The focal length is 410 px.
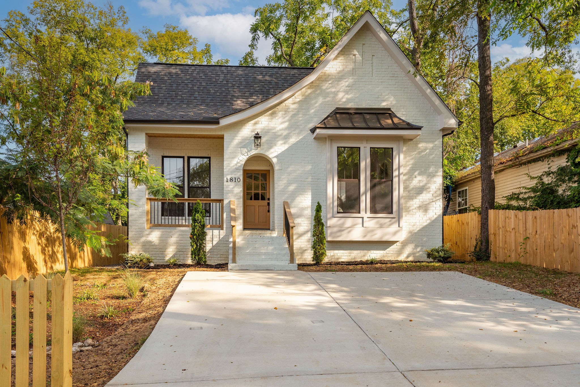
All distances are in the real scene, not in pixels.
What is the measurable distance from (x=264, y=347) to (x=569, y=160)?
13.8m

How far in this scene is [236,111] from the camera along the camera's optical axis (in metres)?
13.5

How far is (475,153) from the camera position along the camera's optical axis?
33.4 m

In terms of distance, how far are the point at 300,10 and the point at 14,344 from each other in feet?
78.4

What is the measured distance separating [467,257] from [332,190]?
18.9 feet

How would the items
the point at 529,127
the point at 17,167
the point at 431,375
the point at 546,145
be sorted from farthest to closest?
the point at 529,127
the point at 546,145
the point at 17,167
the point at 431,375

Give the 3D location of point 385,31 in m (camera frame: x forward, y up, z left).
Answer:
(12.58, 4.93, -2.92)

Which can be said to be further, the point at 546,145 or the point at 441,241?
the point at 546,145

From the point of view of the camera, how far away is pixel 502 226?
12.2m

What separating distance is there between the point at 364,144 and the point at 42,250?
29.2 ft

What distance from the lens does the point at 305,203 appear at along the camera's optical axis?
492 inches

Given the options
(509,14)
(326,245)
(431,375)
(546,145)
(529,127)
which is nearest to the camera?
(431,375)

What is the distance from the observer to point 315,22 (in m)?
25.2

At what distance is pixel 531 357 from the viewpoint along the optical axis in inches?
173

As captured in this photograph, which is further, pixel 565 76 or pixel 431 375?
pixel 565 76

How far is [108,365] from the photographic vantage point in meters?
4.22

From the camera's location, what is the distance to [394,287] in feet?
26.5

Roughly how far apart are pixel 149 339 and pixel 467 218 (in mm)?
12549

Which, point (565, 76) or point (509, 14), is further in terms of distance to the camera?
point (565, 76)

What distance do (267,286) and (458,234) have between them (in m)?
10.1

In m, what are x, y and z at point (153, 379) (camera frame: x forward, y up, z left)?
(3.78, -1.71, 1.25)

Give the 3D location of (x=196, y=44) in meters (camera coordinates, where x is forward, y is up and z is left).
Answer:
(28.33, 10.22, 6.40)

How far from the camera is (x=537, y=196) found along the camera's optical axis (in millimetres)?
15586
